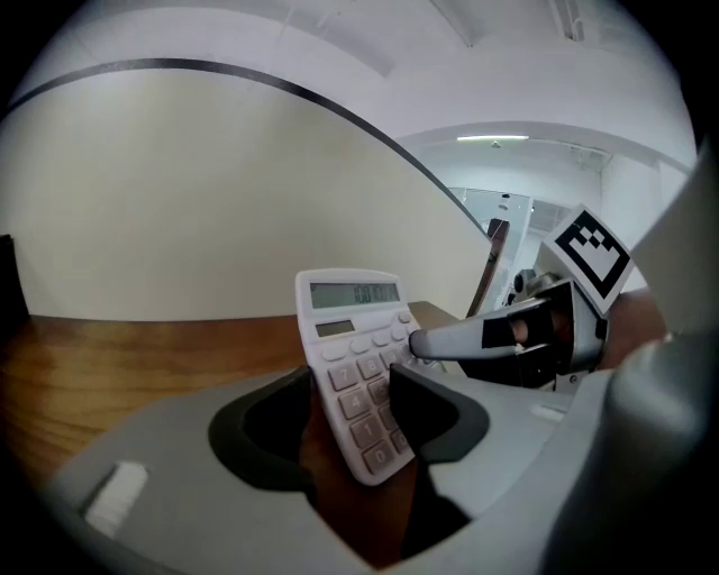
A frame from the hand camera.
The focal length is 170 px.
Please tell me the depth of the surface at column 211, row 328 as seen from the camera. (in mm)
I'd say 140 mm.
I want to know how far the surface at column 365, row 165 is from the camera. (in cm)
19.0 cm, roughly.
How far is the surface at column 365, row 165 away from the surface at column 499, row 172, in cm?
About 344.8 cm.
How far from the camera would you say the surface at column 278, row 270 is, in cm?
Roughly 17.6 cm from the viewpoint.
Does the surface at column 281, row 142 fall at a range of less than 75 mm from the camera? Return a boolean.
False
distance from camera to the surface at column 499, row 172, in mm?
Roughly 2041 mm from the viewpoint.
